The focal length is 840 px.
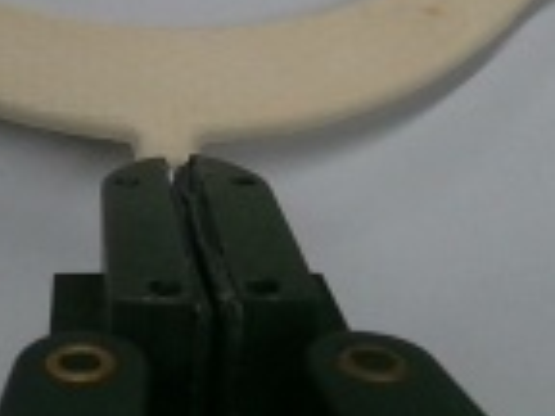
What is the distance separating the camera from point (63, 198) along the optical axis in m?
0.10

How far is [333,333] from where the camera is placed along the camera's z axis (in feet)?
0.26

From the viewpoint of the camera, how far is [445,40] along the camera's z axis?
0.389ft

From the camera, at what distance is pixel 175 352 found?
0.251 ft

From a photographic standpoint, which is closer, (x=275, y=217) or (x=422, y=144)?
(x=275, y=217)

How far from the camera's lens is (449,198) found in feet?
0.43

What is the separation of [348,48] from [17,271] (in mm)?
53

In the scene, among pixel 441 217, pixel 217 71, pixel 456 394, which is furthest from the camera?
pixel 441 217

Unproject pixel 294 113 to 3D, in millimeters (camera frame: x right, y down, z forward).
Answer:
(2, -12, 107)

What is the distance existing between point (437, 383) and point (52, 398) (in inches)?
1.22

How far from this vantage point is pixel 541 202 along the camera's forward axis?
0.13 m

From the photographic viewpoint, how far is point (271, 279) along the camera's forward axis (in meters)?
0.08

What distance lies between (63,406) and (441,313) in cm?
7.1

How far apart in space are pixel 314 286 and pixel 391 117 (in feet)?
0.16

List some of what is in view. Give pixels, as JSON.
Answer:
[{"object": "hanger", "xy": [144, 67]}]

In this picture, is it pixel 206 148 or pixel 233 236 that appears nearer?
pixel 233 236

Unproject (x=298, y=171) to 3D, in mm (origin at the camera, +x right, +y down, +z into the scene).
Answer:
(2, -5, 111)

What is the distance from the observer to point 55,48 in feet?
0.34
